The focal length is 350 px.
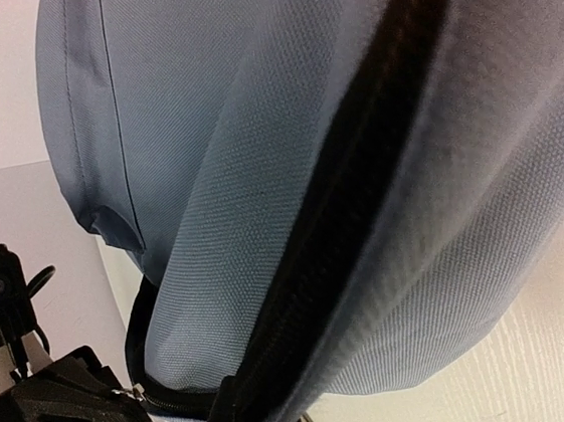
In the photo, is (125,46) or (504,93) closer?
(504,93)

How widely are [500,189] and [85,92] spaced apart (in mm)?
189

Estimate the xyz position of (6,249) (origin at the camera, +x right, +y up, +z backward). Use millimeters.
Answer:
(-153, -22, -150)

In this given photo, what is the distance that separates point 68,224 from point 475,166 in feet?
2.843

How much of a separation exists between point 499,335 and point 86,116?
0.237 m

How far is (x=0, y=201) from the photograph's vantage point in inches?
25.29

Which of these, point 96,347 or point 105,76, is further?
point 96,347

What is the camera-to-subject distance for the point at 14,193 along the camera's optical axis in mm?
671

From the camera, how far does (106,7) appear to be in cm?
12.7

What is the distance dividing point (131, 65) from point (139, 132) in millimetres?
32

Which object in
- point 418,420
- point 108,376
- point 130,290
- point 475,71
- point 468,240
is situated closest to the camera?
point 475,71

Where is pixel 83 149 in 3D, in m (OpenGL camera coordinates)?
(-0.115, 0.037, -0.178)

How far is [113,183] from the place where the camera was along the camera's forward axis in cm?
18.2

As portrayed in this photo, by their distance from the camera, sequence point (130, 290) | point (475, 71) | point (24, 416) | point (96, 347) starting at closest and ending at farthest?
point (475, 71) < point (24, 416) < point (130, 290) < point (96, 347)

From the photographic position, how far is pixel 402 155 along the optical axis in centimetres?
6.9

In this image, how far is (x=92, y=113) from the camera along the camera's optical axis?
0.163 metres

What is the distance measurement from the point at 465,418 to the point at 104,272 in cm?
79.1

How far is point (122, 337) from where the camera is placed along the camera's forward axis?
0.703m

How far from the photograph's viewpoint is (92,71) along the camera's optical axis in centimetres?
15.0

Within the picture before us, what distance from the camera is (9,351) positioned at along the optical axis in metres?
0.144

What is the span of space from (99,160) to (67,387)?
0.410 ft

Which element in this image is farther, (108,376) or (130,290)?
(130,290)

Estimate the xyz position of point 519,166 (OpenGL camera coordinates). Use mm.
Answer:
(61, 11, -74)
